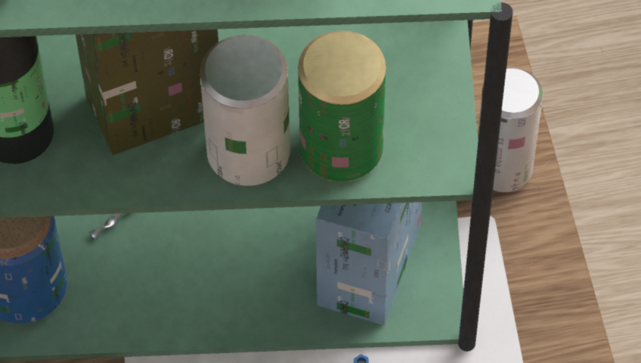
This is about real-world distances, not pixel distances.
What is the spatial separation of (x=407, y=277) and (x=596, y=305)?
16.9 cm

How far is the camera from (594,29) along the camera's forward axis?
10.598ft

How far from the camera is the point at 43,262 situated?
2021 millimetres

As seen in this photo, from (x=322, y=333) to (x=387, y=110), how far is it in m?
0.266

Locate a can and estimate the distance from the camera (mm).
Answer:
[342,105], 1777 mm

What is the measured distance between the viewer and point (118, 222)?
2148 millimetres

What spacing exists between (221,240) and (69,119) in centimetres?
27.6

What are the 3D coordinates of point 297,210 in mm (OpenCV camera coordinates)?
(-21, 26, 2154)

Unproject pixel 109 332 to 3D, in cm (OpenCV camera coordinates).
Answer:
(-18.5, 13.2, 209.2)

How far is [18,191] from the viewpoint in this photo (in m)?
1.875

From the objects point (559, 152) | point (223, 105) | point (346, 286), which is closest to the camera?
point (223, 105)

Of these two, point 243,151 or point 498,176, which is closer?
point 243,151

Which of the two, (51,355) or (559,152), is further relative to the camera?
(559,152)

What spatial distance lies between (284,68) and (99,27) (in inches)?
7.35

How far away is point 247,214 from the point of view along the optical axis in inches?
84.72

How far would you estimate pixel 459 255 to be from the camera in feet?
6.985

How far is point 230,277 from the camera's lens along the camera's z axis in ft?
6.952

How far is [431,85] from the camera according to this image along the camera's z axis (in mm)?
1924
